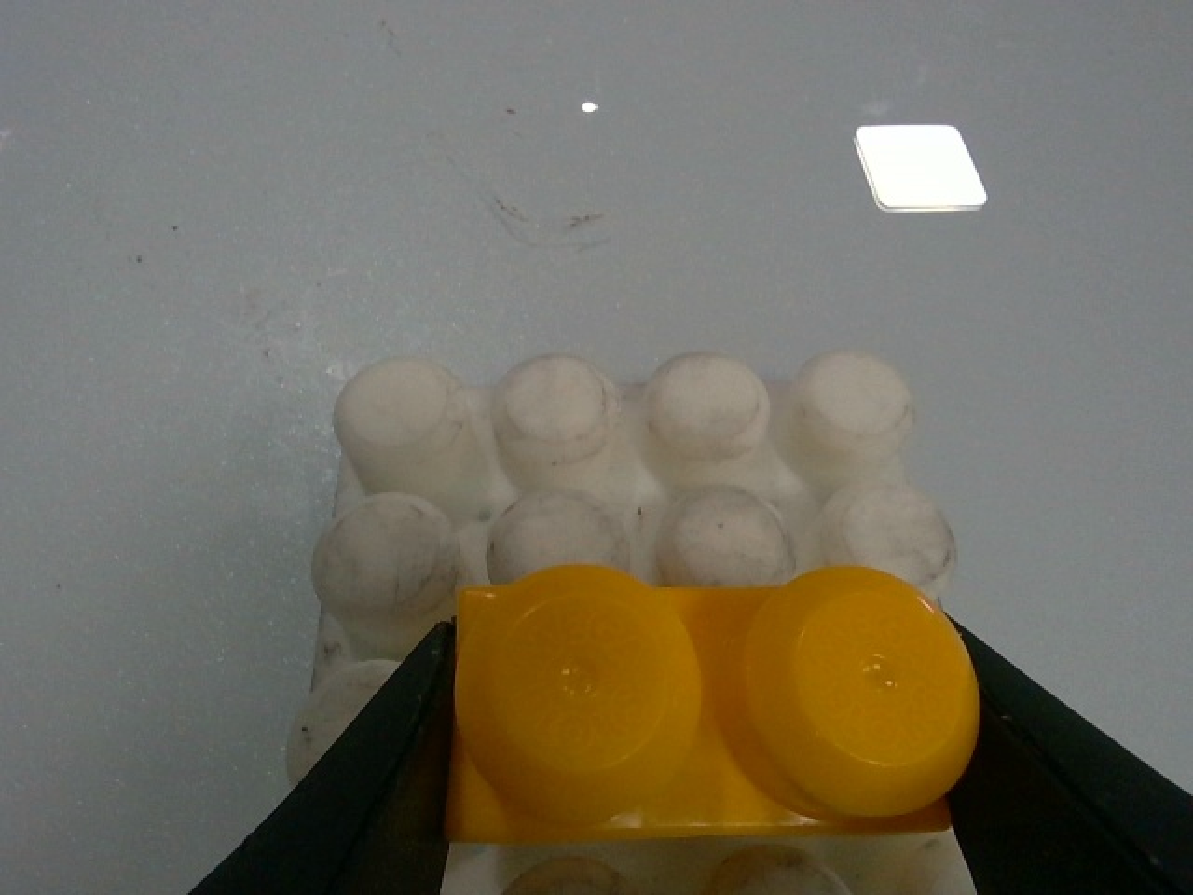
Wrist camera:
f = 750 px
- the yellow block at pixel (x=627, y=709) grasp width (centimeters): 2.6
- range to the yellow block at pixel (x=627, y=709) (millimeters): 75
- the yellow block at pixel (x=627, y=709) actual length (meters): 0.054
